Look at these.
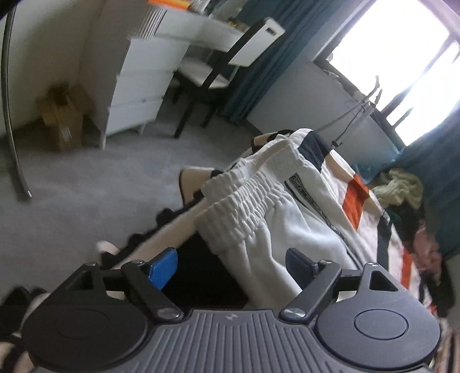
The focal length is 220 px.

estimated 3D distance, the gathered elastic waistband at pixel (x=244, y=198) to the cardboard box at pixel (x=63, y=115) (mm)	1062
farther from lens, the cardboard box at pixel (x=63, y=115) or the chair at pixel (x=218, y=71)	chair
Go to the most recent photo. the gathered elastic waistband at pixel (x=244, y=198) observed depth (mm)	225
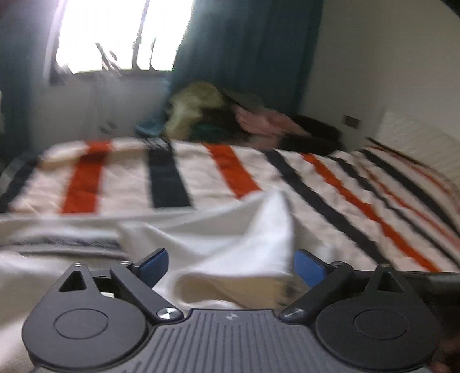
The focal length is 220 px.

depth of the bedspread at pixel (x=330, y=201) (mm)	627
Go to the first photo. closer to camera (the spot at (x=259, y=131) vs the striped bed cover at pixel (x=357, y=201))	striped bed cover at pixel (x=357, y=201)
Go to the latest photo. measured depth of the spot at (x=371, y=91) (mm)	1375
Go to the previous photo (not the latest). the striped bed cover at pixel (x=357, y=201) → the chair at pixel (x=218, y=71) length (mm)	962
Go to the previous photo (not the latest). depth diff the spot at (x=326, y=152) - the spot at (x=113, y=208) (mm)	-248
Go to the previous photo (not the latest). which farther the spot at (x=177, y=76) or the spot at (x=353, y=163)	spot at (x=353, y=163)
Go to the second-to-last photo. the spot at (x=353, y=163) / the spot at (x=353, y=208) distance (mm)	1217
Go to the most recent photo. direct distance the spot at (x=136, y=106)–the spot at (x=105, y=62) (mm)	490
